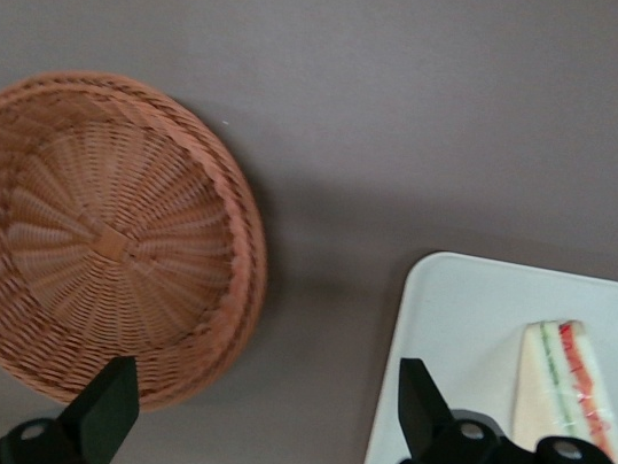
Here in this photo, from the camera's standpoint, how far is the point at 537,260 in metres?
0.39

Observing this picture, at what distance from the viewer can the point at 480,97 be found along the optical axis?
36.5 cm

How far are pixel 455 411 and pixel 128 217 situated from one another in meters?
0.36

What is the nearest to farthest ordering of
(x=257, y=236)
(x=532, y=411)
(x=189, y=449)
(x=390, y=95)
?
(x=257, y=236), (x=390, y=95), (x=532, y=411), (x=189, y=449)

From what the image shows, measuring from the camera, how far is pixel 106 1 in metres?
0.37

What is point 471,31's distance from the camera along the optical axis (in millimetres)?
354

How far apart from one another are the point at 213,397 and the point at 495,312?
0.28 metres

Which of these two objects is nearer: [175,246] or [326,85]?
[326,85]

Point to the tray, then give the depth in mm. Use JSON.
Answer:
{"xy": [462, 318], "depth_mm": 408}

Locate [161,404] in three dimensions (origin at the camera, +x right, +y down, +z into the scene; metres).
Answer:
(-0.130, 0.151, 0.390)

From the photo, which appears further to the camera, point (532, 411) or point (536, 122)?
point (532, 411)

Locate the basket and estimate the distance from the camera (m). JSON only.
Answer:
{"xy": [95, 238], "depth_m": 0.409}

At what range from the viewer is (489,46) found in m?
0.36

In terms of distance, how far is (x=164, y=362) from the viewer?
41.6 centimetres

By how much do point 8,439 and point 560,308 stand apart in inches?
16.47

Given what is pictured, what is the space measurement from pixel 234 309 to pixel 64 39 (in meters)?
0.28

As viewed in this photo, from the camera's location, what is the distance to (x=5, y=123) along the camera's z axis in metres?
0.36

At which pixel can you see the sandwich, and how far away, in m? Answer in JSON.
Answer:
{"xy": [565, 383], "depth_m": 0.372}

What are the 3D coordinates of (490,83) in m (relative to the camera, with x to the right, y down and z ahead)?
(0.149, -0.122, 0.362)

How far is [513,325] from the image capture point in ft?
1.33
